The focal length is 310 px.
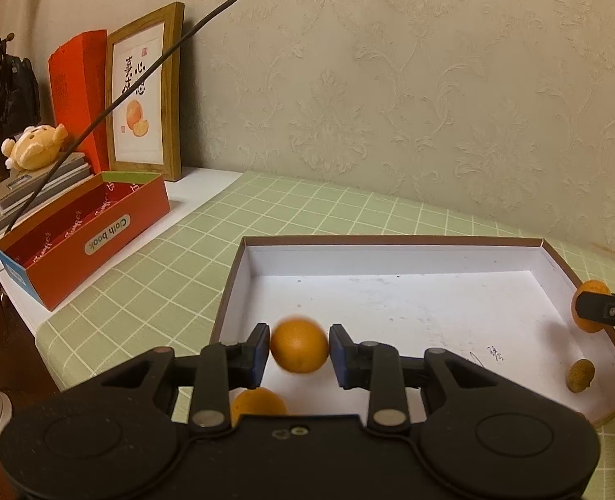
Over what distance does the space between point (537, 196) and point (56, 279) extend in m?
0.634

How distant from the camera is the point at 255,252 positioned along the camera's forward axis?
28.1 centimetres

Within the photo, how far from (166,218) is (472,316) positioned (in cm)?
40.1

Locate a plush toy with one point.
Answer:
(35,146)

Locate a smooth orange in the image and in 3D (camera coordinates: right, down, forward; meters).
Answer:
[299, 344], at (-0.004, 0.043, 0.135)

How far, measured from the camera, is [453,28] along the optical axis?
29.4cm

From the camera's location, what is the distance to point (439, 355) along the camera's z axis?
8.9 centimetres

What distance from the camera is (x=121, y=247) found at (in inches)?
13.43

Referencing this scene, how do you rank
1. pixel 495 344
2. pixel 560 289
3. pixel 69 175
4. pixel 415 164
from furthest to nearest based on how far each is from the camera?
pixel 69 175 → pixel 415 164 → pixel 560 289 → pixel 495 344

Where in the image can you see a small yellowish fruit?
[580,374]

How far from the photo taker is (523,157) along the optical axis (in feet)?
1.126

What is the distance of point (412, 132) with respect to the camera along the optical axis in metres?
0.401

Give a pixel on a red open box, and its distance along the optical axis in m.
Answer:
[80, 233], 0.275 m

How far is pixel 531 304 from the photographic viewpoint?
0.251 meters

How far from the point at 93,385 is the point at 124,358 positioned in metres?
0.183

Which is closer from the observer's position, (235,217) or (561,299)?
(561,299)

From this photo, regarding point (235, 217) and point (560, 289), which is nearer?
point (560, 289)

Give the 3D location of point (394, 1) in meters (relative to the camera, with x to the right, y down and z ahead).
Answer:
(0.120, -0.339, 0.304)

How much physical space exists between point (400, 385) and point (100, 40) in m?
0.817

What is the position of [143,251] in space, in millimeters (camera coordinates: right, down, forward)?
(-197, 1, 332)

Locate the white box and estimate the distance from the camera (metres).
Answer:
(390, 238), 0.281 metres

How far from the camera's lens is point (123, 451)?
0.137 feet
